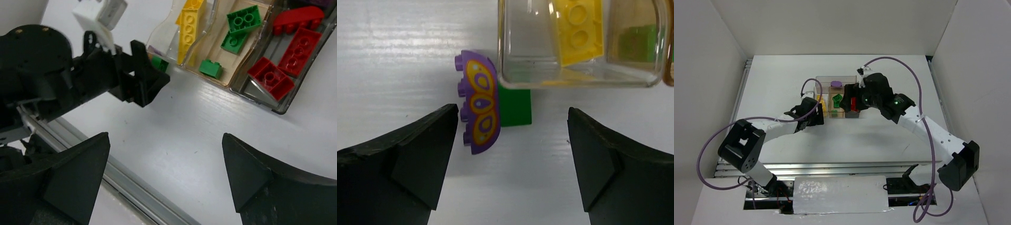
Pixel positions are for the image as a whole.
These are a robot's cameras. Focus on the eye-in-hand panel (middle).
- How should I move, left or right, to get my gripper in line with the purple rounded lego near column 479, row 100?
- Left.
